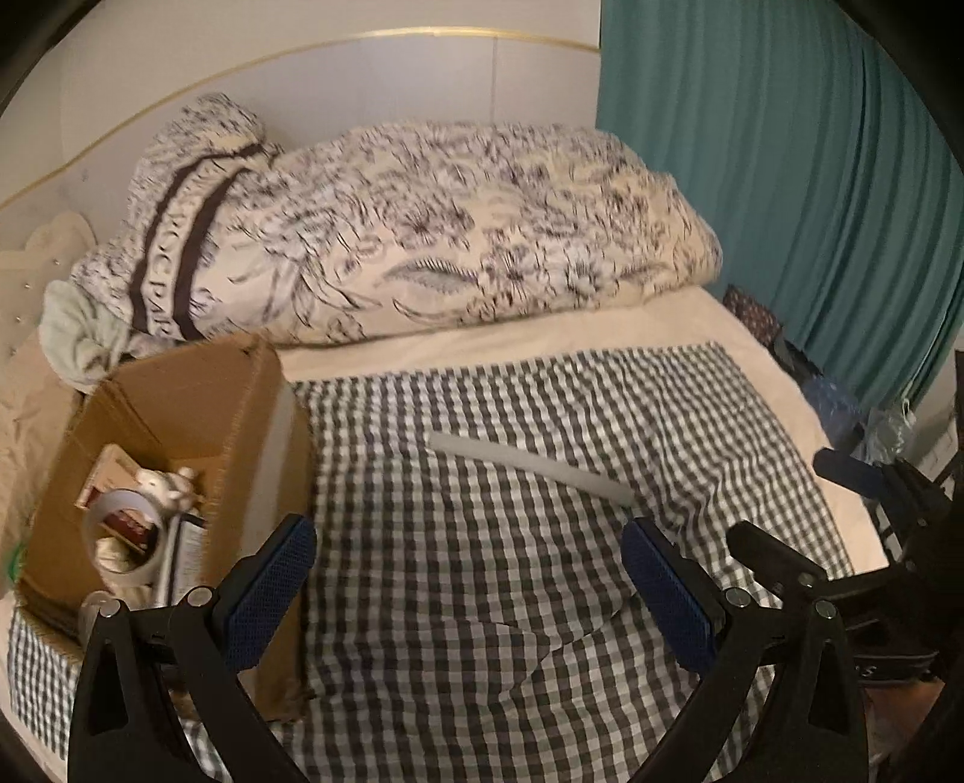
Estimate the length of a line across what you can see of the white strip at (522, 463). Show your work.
Physical size ≈ 22.0 cm
Opposite edges: (428, 435), (635, 497)
Apparent size = √((635 - 428)² + (497 - 435)²) = 216 px
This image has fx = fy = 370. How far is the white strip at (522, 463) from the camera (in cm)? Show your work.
Distance = focal length × physical size / apparent size = 370 × 22.0 / 216 = 37.7 cm
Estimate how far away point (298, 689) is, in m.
0.20
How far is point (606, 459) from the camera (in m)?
0.36
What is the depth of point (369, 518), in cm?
32.2
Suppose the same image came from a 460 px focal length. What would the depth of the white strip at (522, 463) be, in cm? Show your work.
Distance = focal length × physical size / apparent size = 460 × 22.0 / 216 = 46.9 cm
